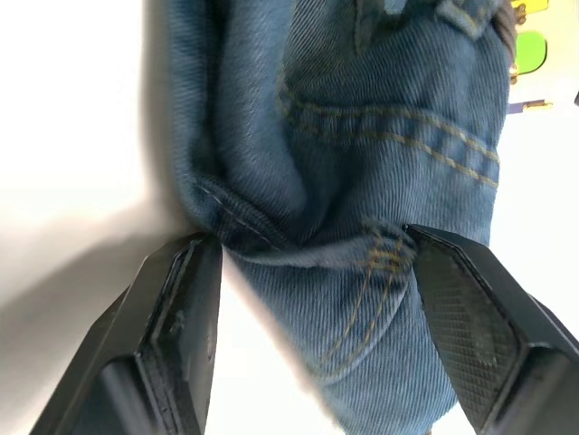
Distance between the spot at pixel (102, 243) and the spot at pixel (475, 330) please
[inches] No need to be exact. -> 3 in
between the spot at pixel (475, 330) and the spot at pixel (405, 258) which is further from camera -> the spot at pixel (405, 258)
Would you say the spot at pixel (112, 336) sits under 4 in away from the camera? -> yes
